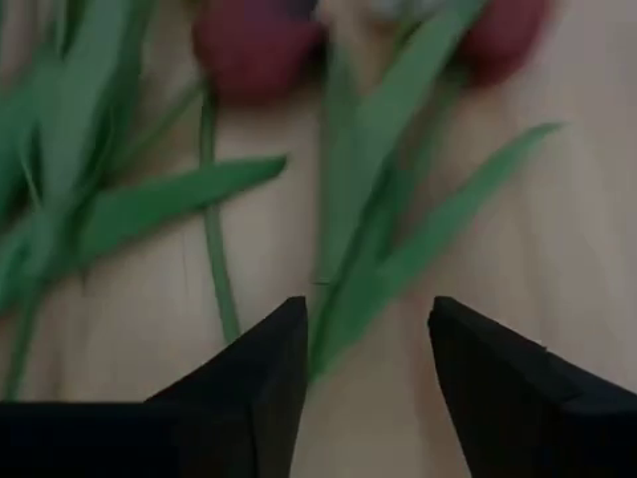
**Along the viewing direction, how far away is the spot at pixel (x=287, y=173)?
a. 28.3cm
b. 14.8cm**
b

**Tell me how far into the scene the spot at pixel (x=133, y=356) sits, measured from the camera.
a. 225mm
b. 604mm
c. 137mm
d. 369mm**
c

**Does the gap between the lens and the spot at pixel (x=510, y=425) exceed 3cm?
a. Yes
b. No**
a

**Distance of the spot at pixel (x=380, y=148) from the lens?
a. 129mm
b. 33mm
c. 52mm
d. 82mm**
a

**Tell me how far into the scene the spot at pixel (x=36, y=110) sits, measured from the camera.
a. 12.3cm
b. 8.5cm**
a

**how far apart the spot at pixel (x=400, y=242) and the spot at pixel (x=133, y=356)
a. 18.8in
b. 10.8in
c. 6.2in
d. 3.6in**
d

